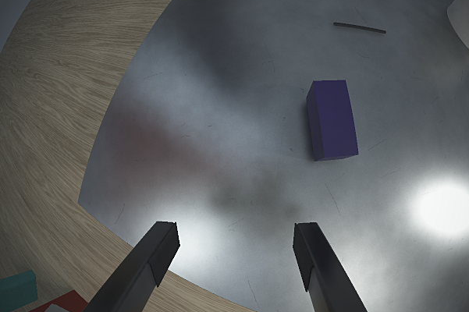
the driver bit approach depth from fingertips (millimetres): 77
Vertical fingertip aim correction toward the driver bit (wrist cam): up
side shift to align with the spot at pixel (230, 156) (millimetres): left: 7
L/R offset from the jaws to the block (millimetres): right: 59
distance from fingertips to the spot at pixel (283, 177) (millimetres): 62
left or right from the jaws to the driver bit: right
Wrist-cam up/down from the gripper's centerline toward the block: up
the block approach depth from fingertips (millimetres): 25
